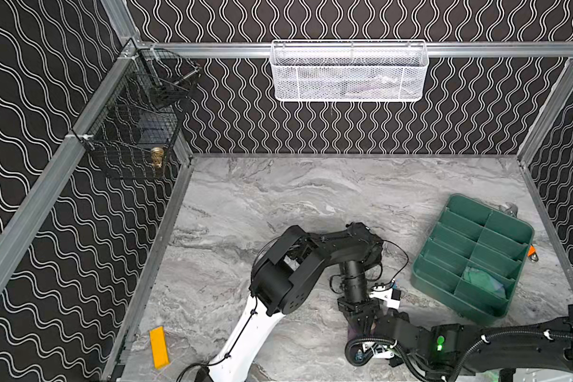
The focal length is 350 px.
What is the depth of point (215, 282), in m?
0.95
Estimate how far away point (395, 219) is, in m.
1.07
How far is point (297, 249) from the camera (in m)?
0.63
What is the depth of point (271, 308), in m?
0.59
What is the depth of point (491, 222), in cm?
97.5
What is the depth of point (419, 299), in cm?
91.5
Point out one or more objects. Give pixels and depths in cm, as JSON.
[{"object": "orange handled adjustable wrench", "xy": [532, 254], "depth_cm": 97.9}]
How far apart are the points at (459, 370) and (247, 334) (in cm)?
36.0
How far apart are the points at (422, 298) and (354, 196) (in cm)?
37.8
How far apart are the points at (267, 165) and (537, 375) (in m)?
0.93
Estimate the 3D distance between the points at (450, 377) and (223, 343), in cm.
52.5
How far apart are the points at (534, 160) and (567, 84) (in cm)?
29.0
